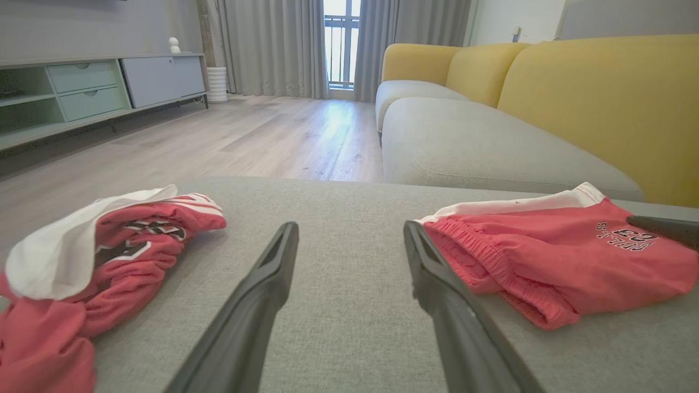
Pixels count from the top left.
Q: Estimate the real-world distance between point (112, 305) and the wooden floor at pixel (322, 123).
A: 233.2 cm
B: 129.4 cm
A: A
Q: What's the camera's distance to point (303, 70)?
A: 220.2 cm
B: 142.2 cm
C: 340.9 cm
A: C
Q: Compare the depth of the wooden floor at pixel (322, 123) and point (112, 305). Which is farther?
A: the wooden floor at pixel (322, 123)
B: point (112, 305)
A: A
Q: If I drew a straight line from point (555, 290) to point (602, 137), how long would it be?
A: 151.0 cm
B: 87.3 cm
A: B
